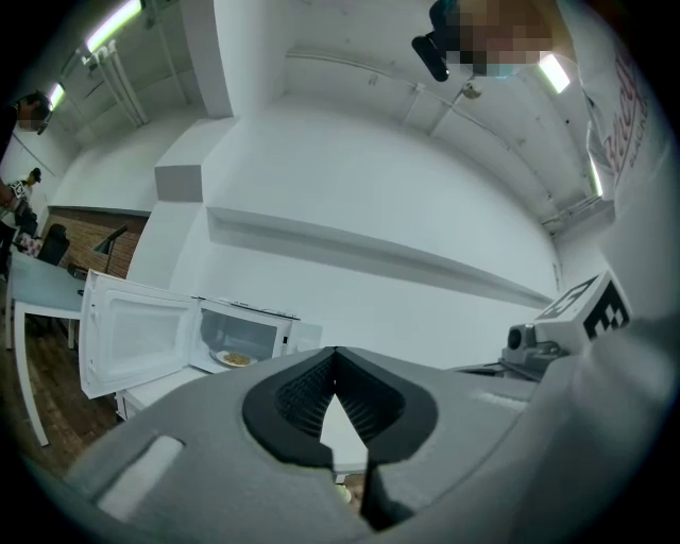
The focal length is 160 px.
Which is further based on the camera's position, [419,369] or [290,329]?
[290,329]

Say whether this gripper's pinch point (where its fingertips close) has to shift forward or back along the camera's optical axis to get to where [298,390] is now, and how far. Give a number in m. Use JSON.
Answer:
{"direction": "back", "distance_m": 0.047}

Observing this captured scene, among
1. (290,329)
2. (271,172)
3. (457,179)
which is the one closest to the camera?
(290,329)

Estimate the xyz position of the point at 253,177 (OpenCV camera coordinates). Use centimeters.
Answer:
(-50.8, -55.2, 81.3)

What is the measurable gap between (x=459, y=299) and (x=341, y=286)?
93.7cm

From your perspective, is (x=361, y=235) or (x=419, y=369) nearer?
(x=419, y=369)

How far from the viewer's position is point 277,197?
0.808 m

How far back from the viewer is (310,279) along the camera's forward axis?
889 millimetres

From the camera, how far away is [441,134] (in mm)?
1376

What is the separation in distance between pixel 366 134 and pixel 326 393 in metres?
1.643

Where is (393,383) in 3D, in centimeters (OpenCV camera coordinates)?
(2.3, 4.7, 5.6)

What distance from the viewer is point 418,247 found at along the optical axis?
35.61 inches

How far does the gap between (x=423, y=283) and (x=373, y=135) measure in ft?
4.290

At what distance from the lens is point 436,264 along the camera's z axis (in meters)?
1.028

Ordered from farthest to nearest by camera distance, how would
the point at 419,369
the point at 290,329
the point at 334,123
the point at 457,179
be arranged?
the point at 457,179
the point at 334,123
the point at 290,329
the point at 419,369

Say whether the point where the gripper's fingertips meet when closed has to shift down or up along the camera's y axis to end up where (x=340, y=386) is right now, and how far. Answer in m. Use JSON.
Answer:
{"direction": "down", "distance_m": 0.021}

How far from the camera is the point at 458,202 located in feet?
3.729

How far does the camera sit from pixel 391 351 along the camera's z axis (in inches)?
33.96

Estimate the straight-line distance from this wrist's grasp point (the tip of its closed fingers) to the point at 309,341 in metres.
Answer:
0.393

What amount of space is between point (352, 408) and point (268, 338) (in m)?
0.753

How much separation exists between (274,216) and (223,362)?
2.272ft

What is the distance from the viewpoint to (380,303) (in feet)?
3.046

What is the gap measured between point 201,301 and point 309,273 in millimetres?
553

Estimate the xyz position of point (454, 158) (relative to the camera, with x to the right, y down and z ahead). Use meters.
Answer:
(1.320, -1.277, 1.373)

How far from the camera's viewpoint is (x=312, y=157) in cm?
93.4

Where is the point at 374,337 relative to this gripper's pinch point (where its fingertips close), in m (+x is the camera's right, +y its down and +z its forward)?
(0.198, 0.332, 0.757)

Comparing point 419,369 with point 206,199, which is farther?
point 206,199
